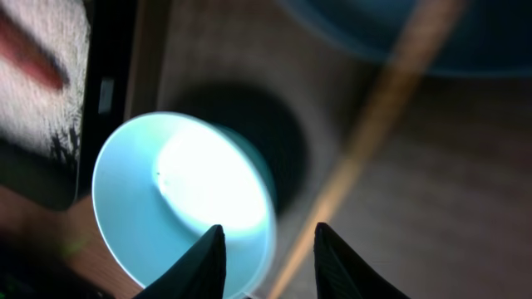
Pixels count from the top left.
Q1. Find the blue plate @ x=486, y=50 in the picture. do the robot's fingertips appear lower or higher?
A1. The robot's fingertips are lower in the picture.

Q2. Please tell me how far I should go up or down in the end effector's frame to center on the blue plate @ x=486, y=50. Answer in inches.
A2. Move 2.4 inches up.

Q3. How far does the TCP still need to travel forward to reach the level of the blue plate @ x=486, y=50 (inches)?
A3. 2.9 inches or so.

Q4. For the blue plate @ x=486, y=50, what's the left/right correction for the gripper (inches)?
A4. Estimate: 4.4 inches to the right.

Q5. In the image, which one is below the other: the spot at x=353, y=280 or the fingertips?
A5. The spot at x=353, y=280 appears below the fingertips in the image.

